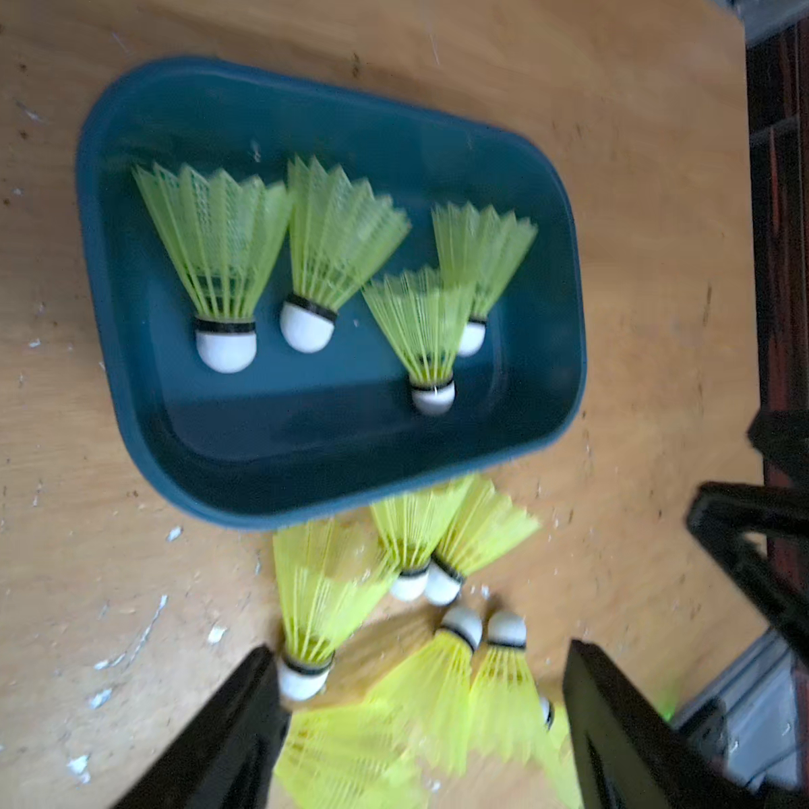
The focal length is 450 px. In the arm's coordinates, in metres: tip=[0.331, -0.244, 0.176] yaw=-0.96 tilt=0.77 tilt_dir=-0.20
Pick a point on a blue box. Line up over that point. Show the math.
Blue box: at (285, 442)
Where the gripper would land: (223, 523)
Offset right in the picture ≈ 0.030 m
Offset up in the picture ≈ 0.038 m
Picture right, in the arm's axes = (cos(yaw), sin(yaw)) = (cos(-0.96), sin(-0.96)) = (0.574, -0.819)
Picture up, in the arm's axes = (-sin(yaw), cos(yaw)) = (0.819, 0.574)
Move = offset right * picture right + offset up * picture up = 0.030 * (0.574, -0.819) + 0.038 * (0.819, 0.574) = (0.048, -0.003) m
New position = tip + move = (0.331, -0.244) + (0.048, -0.003) = (0.379, -0.247) m
Distance to move = sqrt(0.048^2 + (-0.003)^2) = 0.048 m
Lined up to begin with (within 0.02 m)? 0.048 >= 0.02, so no
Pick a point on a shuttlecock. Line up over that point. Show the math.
Shuttlecock: at (218, 217)
Where the gripper would land: (223, 523)
Offset right in the picture ≈ -0.016 m
Offset up in the picture ≈ 0.125 m
Picture right, in the arm's axes = (cos(yaw), sin(yaw)) = (cos(-0.96), sin(-0.96)) = (0.574, -0.819)
Picture up, in the arm's axes = (-sin(yaw), cos(yaw)) = (0.819, 0.574)
Move = offset right * picture right + offset up * picture up = -0.016 * (0.574, -0.819) + 0.125 * (0.819, 0.574) = (0.093, 0.085) m
New position = tip + move = (0.331, -0.244) + (0.093, 0.085) = (0.424, -0.159) m
Distance to move = sqrt(0.093^2 + 0.085^2) = 0.126 m
Lined up to begin with (within 0.02 m)? 0.126 >= 0.02, so no
